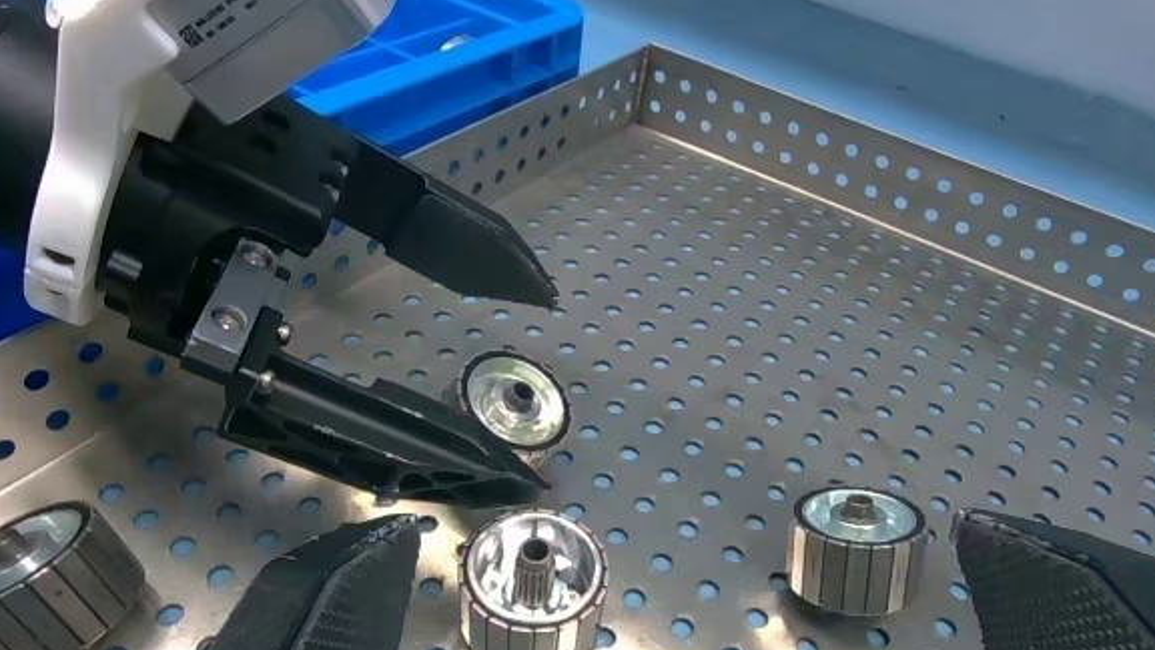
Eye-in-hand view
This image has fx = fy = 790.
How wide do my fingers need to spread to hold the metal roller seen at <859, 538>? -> 3.5 centimetres
